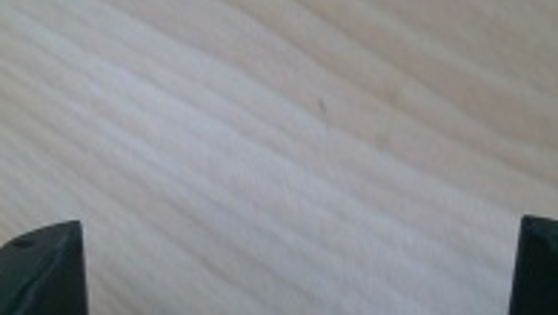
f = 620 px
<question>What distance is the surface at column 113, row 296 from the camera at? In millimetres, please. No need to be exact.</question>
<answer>Looks like 122 mm.</answer>
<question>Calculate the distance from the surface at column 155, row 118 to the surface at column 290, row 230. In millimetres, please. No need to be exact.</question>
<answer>It comes to 42 mm.</answer>
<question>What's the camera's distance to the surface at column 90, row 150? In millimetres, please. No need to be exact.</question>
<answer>It's 141 mm away.</answer>
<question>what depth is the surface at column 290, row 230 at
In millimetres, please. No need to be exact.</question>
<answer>134 mm from the camera.</answer>
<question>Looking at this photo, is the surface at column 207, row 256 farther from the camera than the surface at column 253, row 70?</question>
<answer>no</answer>
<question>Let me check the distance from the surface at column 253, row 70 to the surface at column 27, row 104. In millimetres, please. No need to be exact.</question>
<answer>It's about 55 mm.</answer>
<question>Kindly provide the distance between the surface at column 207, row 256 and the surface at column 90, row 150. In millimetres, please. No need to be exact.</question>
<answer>roughly 38 mm</answer>
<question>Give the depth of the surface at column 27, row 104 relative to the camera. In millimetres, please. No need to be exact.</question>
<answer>Roughly 147 mm.</answer>
